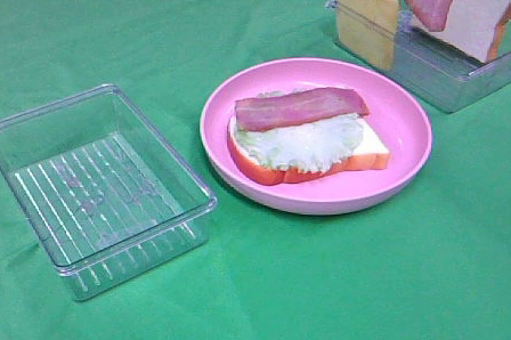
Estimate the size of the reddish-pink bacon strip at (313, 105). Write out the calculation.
Actual size: about 12.3 cm
Edge pixels: (236, 117), (362, 98)
Size in pixels = sqrt((362 - 236)^2 + (117 - 98)^2) = 127 px
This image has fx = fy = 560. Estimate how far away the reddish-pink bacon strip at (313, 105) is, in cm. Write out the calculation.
Depth = focal length * actual size / size in pixels = 560 * 12.3 / 127 = 54.2 cm
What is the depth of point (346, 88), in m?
0.554
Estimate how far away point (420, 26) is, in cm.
67.7
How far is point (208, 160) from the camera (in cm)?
54.0
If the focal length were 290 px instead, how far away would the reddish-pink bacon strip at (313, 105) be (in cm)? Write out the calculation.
Depth = focal length * actual size / size in pixels = 290 * 12.3 / 127 = 28.1 cm
